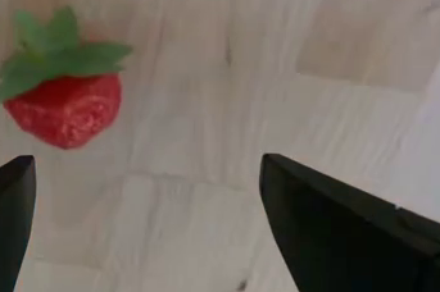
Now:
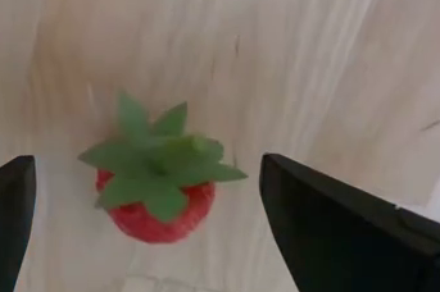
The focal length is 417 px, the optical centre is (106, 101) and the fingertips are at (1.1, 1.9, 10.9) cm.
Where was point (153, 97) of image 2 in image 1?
out of view
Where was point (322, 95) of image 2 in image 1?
out of view
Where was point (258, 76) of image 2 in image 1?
out of view
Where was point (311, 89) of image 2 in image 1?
out of view
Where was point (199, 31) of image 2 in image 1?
out of view
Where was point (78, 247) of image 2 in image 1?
[77, 153]
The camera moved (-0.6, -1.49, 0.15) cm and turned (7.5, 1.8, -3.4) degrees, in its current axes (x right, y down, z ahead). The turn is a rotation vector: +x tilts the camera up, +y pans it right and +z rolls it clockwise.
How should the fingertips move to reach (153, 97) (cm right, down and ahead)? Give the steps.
In image 1: out of view, so can't triangulate
Estimated depth ~ 12.7 cm
Right of the camera = (x - centre x) * depth / focal length = (153 - 106) * 12.7 / 417 = 1.4 cm
Down from the camera = (y - centre y) * depth / focal length = (97 - 101) * 12.7 / 417 = -0.1 cm
From the fingertips = (right, down, depth) - fingertips = (1.4, -0.1, 12.7) - (1.1, 1.9, 10.9) = (0.3, -2.0, 1.8) cm
Would closing now pinch that exact spot? no
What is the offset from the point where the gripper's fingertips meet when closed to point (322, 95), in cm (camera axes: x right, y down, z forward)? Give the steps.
In image 1: out of view, so can't triangulate
Estimated depth ~ 13.1 cm
Right of the camera = (x - centre x) * depth / focal length = (322 - 106) * 13.1 / 417 = 6.8 cm
Down from the camera = (y - centre y) * depth / focal length = (95 - 101) * 13.1 / 417 = -0.2 cm
From the fingertips = (right, down, depth) - fingertips = (6.8, -0.2, 13.1) - (1.1, 1.9, 10.9) = (5.7, -2.1, 2.2) cm
Would closing now pinch that exact spot? no
